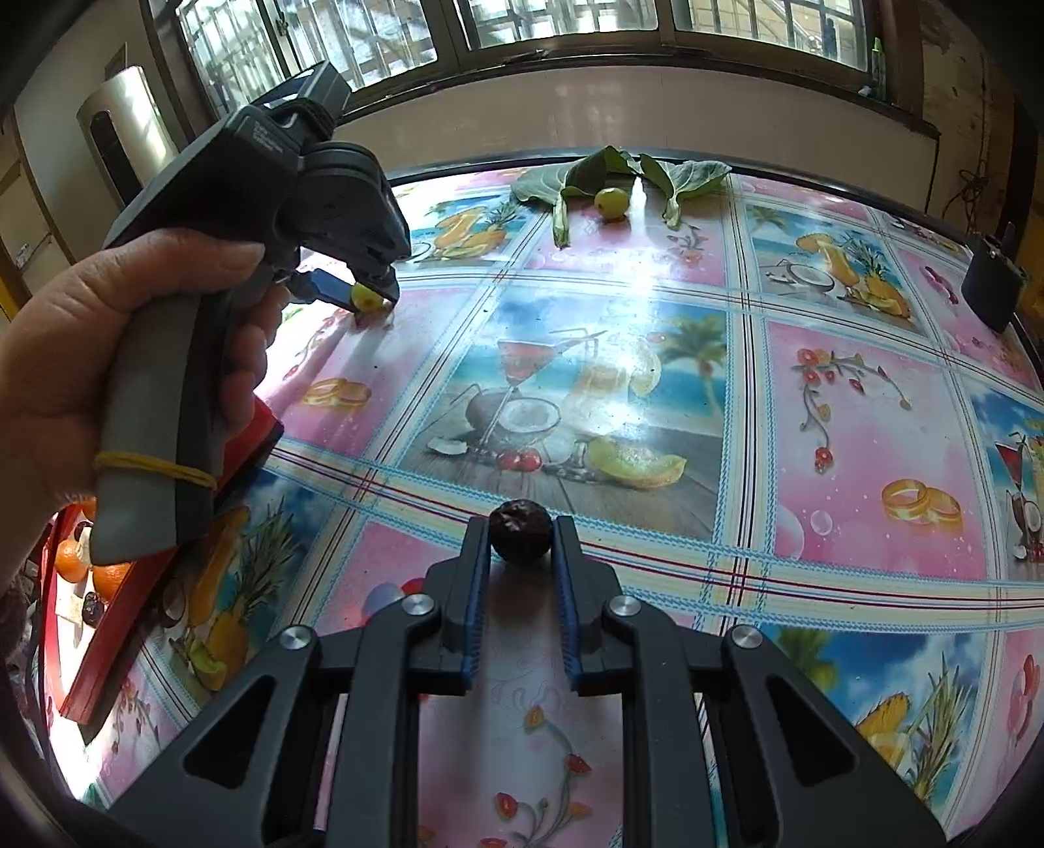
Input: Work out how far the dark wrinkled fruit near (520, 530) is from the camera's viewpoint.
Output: around 10.6 cm
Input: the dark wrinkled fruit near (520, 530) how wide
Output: around 1.8 cm
